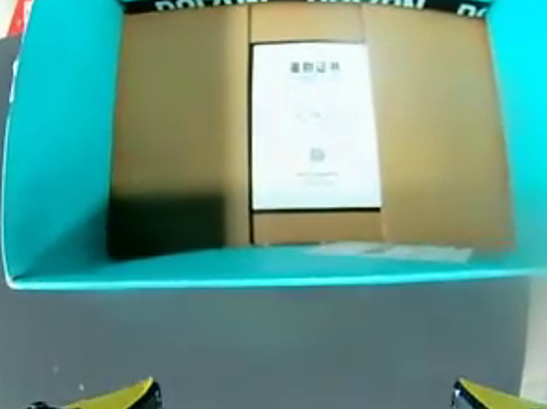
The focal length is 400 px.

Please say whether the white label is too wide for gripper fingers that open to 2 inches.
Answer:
Yep.
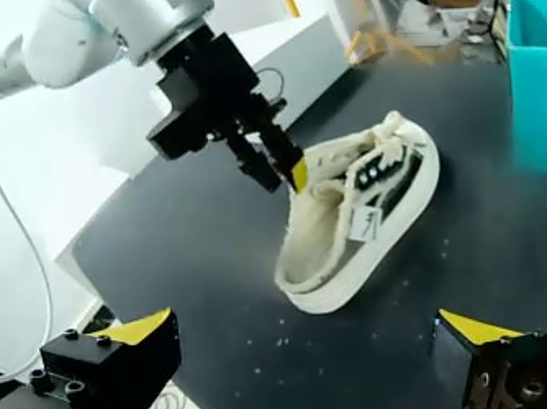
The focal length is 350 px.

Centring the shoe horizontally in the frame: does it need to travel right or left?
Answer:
left
